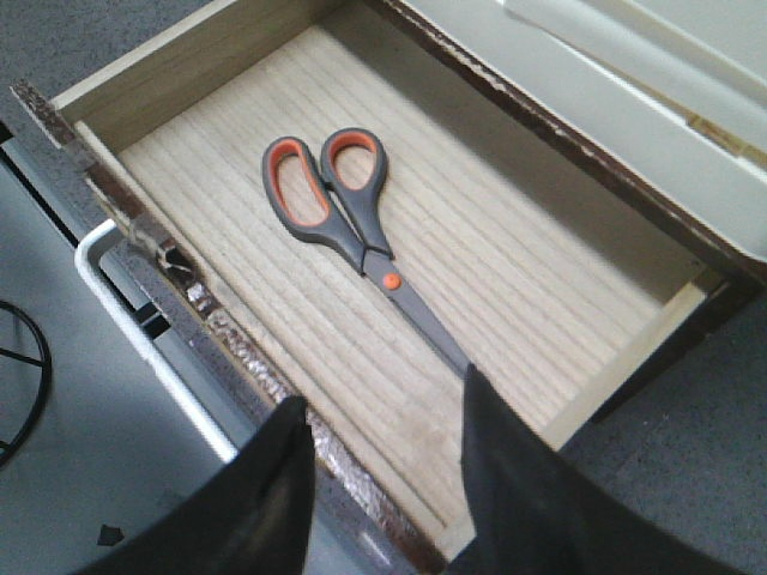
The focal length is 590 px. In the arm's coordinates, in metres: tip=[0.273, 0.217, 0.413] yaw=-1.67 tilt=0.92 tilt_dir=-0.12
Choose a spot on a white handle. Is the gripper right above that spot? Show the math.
White handle: pixel (102, 238)
Spot straight below the gripper: (390, 531)
Gap right in the picture ≈ -0.147 m
Gap up in the picture ≈ 0.148 m
Picture right, in the arm's axes = (cos(yaw), sin(yaw)) = (cos(-1.67), sin(-1.67)) = (-0.099, -0.995)
Picture up, in the arm's axes = (-sin(yaw), cos(yaw)) = (0.995, -0.099)
Move = gap right × picture right + gap up × picture up = -0.147 × (-0.099, -0.995) + 0.148 × (0.995, -0.099) = (0.162, 0.132) m
Target = tip + move = (0.273, 0.217) + (0.162, 0.132) = (0.435, 0.349) m
Distance to move = √(0.162² + 0.132²) = 0.209 m
Lined up (within 0.02 m)? 0.209 ≥ 0.02, so no
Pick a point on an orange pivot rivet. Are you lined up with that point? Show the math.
Orange pivot rivet: pixel (392, 280)
Spot straight below the gripper: (390, 531)
Gap right in the picture ≈ 0.004 m
Gap up in the picture ≈ 0.132 m
Picture right, in the arm's axes = (cos(yaw), sin(yaw)) = (cos(-1.67), sin(-1.67)) = (-0.099, -0.995)
Picture up, in the arm's axes = (-sin(yaw), cos(yaw)) = (0.995, -0.099)
Move = gap right × picture right + gap up × picture up = 0.004 × (-0.099, -0.995) + 0.132 × (0.995, -0.099) = (0.131, -0.017) m
Target = tip + move = (0.273, 0.217) + (0.131, -0.017) = (0.404, 0.200) m
Distance to move = √(0.131² + (-0.017)²) = 0.132 m
Lined up (within 0.02 m)? 0.132 ≥ 0.02, so no
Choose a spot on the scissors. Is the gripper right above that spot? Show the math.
Scissors: pixel (357, 238)
Spot straight below the gripper: (390, 531)
Gap right in the picture ≈ -0.015 m
Gap up in the picture ≈ 0.159 m
Picture right, in the arm's axes = (cos(yaw), sin(yaw)) = (cos(-1.67), sin(-1.67)) = (-0.099, -0.995)
Picture up, in the arm's axes = (-sin(yaw), cos(yaw)) = (0.995, -0.099)
Move = gap right × picture right + gap up × picture up = -0.015 × (-0.099, -0.995) + 0.159 × (0.995, -0.099) = (0.160, -0.001) m
Target = tip + move = (0.273, 0.217) + (0.160, -0.001) = (0.433, 0.216) m
Distance to move = √(0.160² + (-0.001)²) = 0.160 m
Lined up (within 0.02 m)? 0.160 ≥ 0.02, so no
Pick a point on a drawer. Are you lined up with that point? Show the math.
Drawer: pixel (553, 282)
Spot straight below the gripper: (390, 531)
Gap right in the picture ≈ 0.093 m
Gap up in the picture ≈ 0.133 m
Picture right, in the arm's axes = (cos(yaw), sin(yaw)) = (cos(-1.67), sin(-1.67)) = (-0.099, -0.995)
Picture up, in the arm's axes = (-sin(yaw), cos(yaw)) = (0.995, -0.099)
Move = gap right × picture right + gap up × picture up = 0.093 × (-0.099, -0.995) + 0.133 × (0.995, -0.099) = (0.123, -0.106) m
Target = tip + move = (0.273, 0.217) + (0.123, -0.106) = (0.396, 0.111) m
Distance to move = √(0.123² + (-0.106)²) = 0.162 m
Lined up (within 0.02 m)? 0.162 ≥ 0.02, so no
